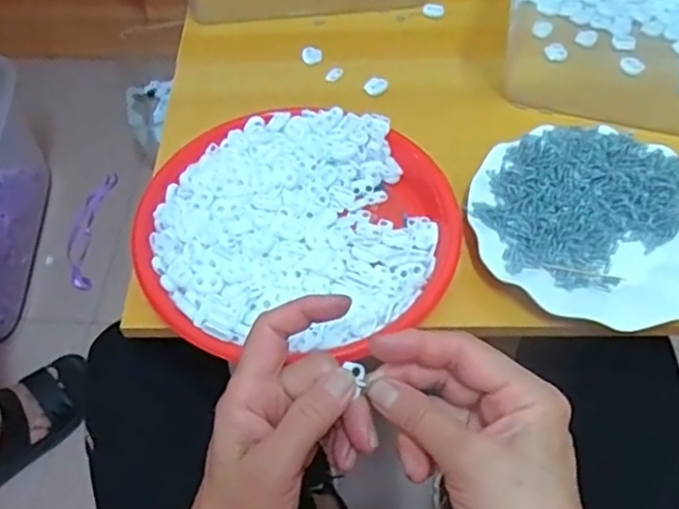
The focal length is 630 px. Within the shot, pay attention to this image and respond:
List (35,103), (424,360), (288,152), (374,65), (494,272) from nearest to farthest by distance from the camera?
(424,360) → (494,272) → (288,152) → (374,65) → (35,103)

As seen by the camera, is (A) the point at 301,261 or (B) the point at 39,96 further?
(B) the point at 39,96

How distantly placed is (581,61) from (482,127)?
125mm

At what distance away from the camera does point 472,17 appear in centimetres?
64.5

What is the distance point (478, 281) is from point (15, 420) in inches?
27.05

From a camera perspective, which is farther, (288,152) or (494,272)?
(288,152)

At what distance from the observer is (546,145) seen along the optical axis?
0.512 m

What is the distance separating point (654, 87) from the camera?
583 millimetres

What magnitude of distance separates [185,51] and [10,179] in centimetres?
65.5

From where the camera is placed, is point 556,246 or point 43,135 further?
point 43,135

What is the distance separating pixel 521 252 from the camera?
466 mm

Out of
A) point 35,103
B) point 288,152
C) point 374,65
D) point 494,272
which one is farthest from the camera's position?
point 35,103

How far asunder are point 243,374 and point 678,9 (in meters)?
0.574

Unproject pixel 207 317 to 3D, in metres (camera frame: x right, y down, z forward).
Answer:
(-0.088, 0.042, 0.417)

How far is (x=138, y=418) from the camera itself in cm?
49.5

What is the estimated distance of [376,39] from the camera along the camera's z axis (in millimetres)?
623

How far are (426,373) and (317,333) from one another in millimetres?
123

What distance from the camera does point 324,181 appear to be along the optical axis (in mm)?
497

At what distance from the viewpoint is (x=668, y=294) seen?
17.53 inches

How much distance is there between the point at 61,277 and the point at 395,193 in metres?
0.729

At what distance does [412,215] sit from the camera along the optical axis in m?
0.496

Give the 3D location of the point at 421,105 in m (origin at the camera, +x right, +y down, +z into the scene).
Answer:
(0.074, -0.135, 0.573)

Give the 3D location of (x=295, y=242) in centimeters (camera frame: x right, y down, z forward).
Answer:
(-3.2, -0.9, 46.0)
